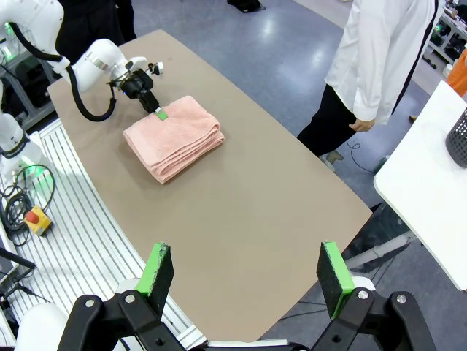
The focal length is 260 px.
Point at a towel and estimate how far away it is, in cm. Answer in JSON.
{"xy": [176, 134], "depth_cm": 73.8}
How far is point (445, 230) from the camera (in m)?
0.741
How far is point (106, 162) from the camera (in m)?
0.738
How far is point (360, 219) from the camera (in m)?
0.727
